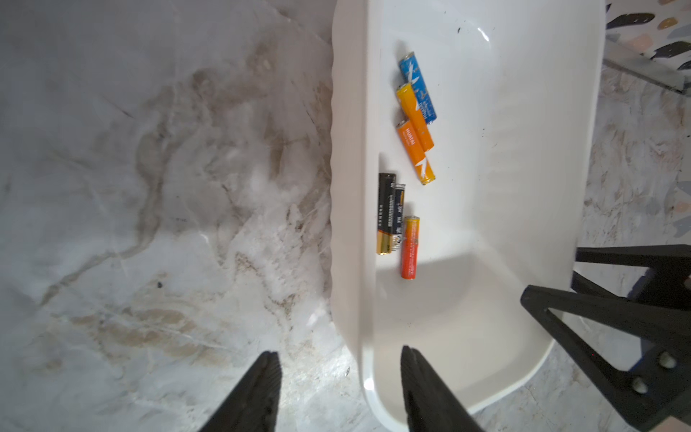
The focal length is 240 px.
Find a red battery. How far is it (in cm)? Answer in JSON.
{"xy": [409, 266], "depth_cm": 18.3}
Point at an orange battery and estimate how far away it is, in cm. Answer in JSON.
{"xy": [406, 132], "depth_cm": 16.7}
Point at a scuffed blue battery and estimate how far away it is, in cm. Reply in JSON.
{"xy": [409, 65], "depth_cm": 16.0}
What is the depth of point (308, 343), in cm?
16.8
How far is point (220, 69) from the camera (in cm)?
13.1
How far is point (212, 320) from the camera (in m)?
0.142
